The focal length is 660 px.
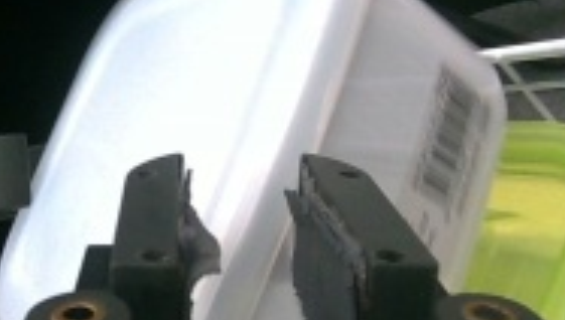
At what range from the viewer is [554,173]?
16.3 centimetres

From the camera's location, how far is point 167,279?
71 millimetres

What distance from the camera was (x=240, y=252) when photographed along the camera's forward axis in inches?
4.55

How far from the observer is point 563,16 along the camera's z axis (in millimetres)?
1542

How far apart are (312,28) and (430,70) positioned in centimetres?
3.7

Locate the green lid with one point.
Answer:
(527, 221)

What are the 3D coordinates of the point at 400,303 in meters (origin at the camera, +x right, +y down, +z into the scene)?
(0.013, 0.016, 0.074)

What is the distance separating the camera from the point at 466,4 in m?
1.526

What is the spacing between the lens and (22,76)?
113.3 cm

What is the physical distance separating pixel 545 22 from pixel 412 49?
61.04 inches

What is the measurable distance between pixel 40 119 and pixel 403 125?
112.5cm

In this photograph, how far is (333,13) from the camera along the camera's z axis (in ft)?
0.408

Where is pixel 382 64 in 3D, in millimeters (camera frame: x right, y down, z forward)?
(19, -19, 136)

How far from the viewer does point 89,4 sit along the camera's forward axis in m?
1.195
